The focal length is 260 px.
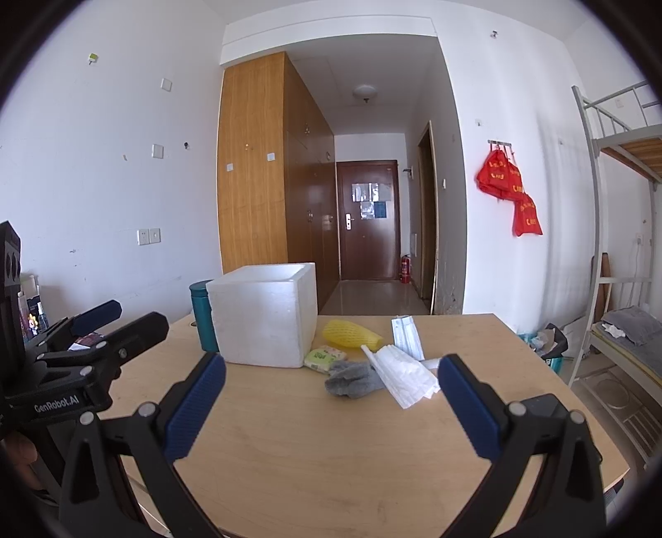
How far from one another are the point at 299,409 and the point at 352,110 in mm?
3504

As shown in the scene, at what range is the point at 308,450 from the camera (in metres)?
0.245

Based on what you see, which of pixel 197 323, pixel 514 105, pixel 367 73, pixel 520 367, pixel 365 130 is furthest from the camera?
pixel 365 130

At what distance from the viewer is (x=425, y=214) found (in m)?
2.854

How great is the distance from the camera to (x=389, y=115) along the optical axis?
292.4 cm

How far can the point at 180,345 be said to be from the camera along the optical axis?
509mm

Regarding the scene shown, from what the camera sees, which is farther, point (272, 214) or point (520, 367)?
point (272, 214)

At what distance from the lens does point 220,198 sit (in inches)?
70.79

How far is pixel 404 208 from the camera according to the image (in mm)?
3914

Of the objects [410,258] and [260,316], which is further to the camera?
[410,258]

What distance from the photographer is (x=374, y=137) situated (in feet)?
12.232

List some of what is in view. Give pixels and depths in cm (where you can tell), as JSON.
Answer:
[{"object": "teal flask", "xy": [203, 315], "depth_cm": 47.3}, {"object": "wrapped mask pack", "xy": [406, 337], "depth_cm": 42.1}, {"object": "white foam box", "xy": [265, 317], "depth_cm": 40.9}, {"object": "grey sock", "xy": [352, 379], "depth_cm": 33.7}, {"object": "wooden table", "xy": [323, 447], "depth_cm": 24.9}, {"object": "yellow foam net sleeve", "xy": [351, 333]}]

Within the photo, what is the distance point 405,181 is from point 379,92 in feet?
5.733

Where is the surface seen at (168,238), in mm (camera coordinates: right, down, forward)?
(-1006, -269, 1314)

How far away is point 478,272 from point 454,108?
1175 millimetres

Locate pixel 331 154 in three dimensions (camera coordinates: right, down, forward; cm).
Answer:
(-1.0, -194.6, 354.0)

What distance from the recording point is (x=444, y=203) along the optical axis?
6.364 ft

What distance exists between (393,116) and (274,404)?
3.726m
